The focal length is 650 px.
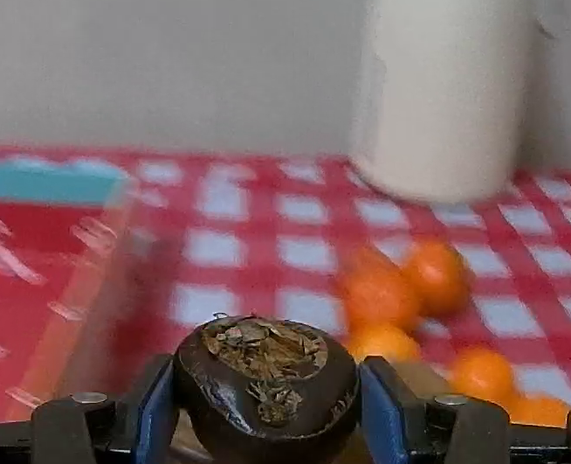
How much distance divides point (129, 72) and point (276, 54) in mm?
130

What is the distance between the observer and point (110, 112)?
1.864 feet

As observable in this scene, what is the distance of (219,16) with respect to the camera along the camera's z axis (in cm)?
53.4

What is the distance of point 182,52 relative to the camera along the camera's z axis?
547 millimetres

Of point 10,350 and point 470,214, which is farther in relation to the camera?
point 470,214

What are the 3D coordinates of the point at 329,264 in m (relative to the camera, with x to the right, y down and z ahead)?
(0.026, 0.019, 0.389)

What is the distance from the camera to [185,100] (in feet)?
1.86

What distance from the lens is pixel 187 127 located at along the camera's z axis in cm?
57.7

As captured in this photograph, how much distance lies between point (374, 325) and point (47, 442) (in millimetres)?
222

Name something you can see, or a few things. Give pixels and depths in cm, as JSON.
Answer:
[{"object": "dark round fruit", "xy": [267, 397], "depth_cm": 12.3}]

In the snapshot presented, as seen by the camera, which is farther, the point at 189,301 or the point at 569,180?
the point at 569,180

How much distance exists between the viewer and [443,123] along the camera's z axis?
1.447 ft

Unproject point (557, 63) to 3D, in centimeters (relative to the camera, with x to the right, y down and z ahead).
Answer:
(25.3, -15.4, 55.6)

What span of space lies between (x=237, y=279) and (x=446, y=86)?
0.20 m

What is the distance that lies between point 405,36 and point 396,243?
141mm

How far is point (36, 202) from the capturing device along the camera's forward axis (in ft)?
1.15

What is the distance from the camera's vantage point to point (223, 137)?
0.58 meters
